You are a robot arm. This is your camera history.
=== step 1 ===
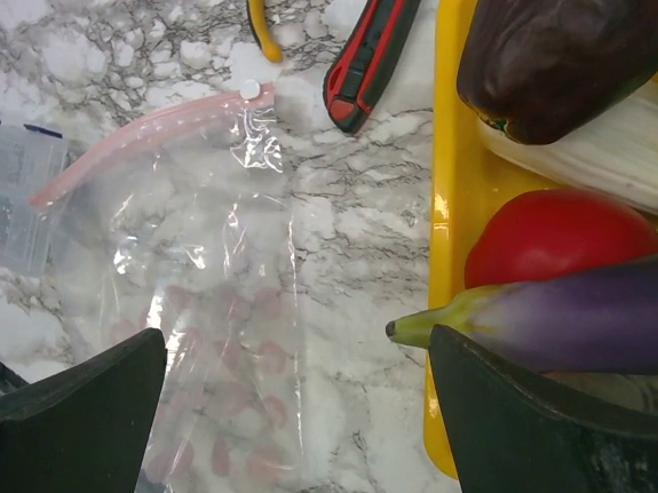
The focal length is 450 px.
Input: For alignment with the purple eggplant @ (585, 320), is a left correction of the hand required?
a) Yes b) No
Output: b
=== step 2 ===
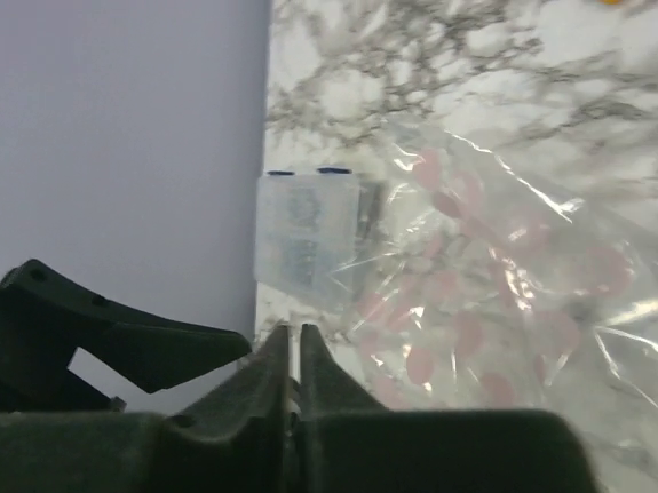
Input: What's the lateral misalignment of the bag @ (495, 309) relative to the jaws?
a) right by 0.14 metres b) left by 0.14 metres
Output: a
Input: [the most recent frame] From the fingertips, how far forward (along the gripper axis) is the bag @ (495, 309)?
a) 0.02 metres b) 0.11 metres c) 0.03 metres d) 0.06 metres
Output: b
